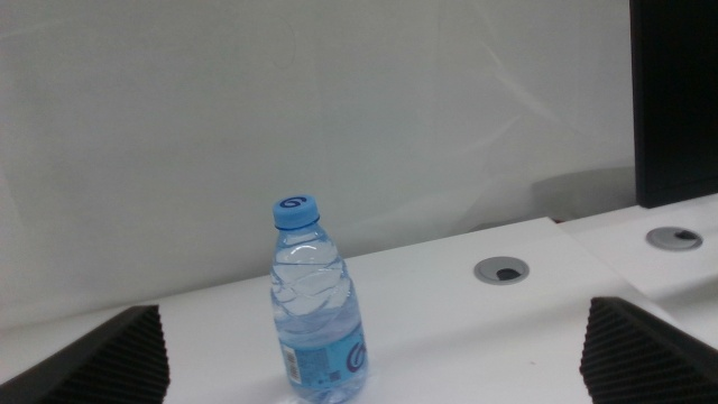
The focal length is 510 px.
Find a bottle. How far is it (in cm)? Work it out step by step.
Pixel: (318, 319)
Edge pixels: (274, 308), (354, 292)
Size in the image = √((354 − 274)² + (308 − 292)²) = 82 px
Actual size ≈ 6.2 cm
Distance = focal length × actual size ÷ size in the image = 510 × 6.2 ÷ 82 = 38.6 cm
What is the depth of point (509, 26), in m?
0.61
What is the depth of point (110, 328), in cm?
10.3
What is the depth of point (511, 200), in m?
0.70
